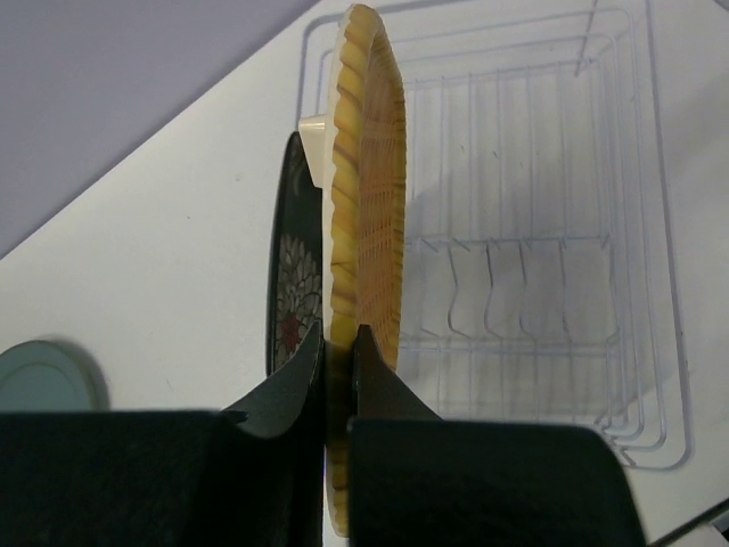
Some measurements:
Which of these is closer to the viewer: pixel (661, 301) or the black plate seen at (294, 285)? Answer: the black plate seen at (294, 285)
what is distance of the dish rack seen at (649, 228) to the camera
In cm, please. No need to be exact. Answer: 42 centimetres
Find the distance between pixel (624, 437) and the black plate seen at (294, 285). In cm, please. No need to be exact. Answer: 32 centimetres
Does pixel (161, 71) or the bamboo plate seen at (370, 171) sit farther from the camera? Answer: pixel (161, 71)
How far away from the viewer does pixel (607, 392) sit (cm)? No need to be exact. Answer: 40 centimetres
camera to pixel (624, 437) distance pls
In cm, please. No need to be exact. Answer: 39 centimetres
